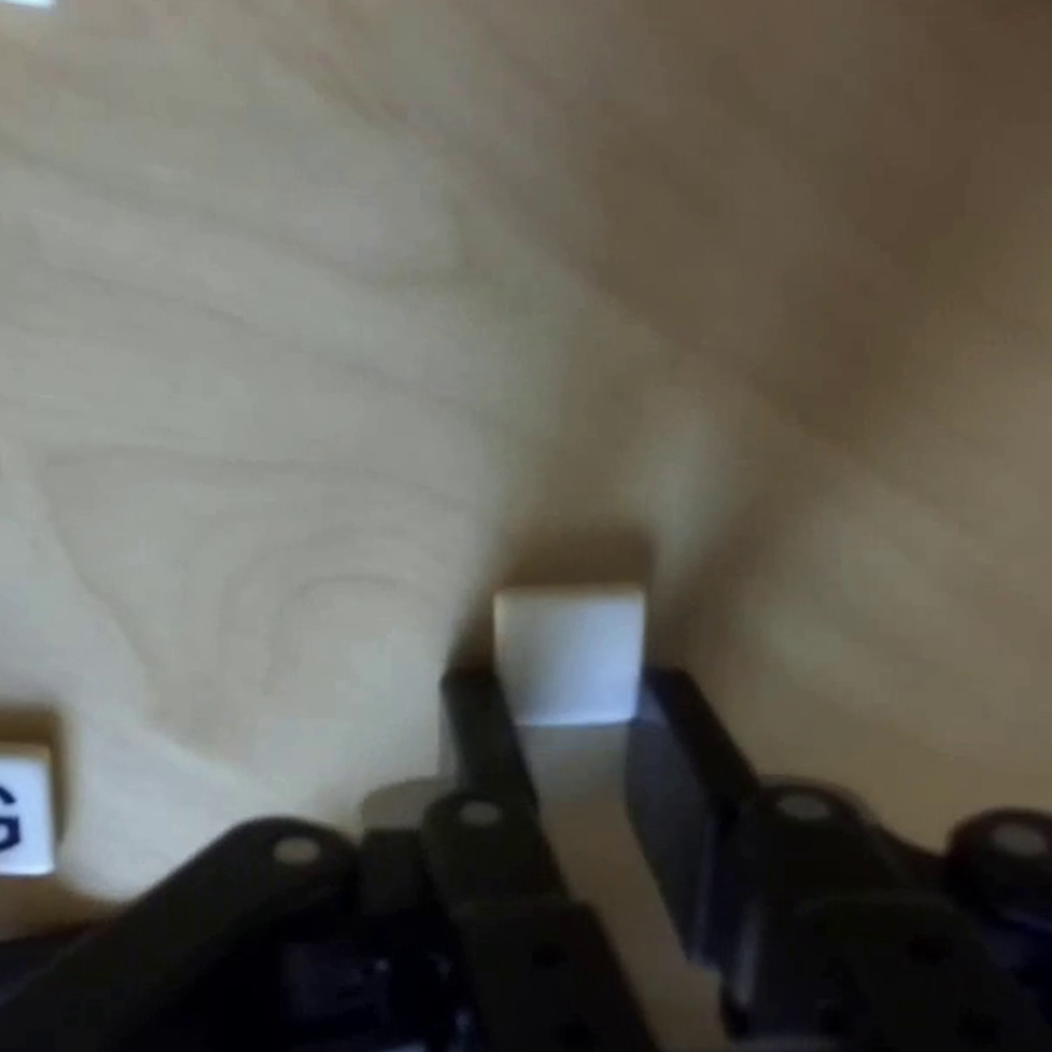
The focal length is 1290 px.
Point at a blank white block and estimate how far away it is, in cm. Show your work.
Location: (566, 629)
Edge pixels: (496, 657), (643, 653)
Size in the image = sqrt((643 - 496)**2 + (657 - 653)**2) = 147 px
Physical size ~ 1.9 cm
Depth = focal length * physical size / size in the image = 1290 * 1.9 / 147 = 16.7 cm
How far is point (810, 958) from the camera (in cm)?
10.4
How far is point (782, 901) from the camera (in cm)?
11.3
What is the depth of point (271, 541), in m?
0.162
